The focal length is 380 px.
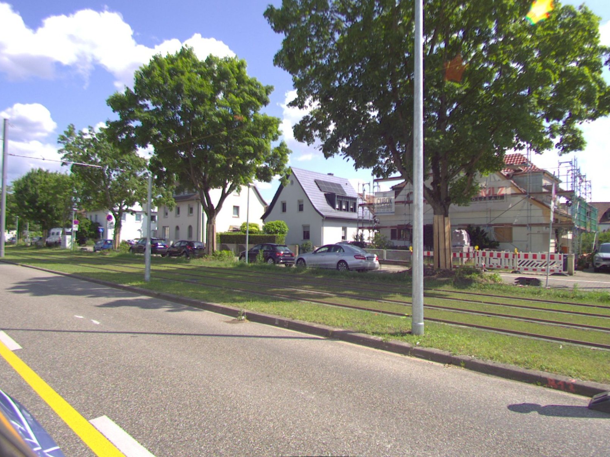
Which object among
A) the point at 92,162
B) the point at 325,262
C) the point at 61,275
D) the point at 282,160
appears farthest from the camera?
the point at 92,162

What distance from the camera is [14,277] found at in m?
15.4

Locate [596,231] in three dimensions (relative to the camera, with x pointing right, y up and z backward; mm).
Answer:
(25426, -261, -31946)

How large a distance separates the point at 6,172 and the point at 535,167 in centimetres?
3881

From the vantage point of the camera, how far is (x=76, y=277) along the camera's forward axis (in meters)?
14.9

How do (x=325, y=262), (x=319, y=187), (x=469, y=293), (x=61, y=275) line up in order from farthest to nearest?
(x=319, y=187) > (x=325, y=262) > (x=61, y=275) > (x=469, y=293)

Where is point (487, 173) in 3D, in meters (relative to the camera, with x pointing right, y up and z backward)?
(9.16, 2.70, -18.63)

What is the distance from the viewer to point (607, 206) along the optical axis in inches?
2912

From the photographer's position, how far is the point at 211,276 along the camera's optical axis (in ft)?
53.9

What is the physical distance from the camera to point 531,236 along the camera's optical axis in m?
24.7

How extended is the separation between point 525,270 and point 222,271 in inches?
624

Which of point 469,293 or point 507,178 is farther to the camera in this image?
point 507,178

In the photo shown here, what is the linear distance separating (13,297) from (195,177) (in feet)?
58.6

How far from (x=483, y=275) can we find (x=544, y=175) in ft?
54.2

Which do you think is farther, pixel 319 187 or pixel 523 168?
pixel 319 187

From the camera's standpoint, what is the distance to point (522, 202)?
2520cm

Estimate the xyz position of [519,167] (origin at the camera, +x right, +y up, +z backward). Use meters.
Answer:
(14.54, 4.04, -25.15)

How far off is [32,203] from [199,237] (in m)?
24.8

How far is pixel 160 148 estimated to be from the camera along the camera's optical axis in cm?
2658

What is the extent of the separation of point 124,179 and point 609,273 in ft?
121

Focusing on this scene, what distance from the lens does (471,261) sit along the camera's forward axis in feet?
77.8

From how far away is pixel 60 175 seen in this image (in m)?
49.3

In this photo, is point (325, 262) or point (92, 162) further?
point (92, 162)
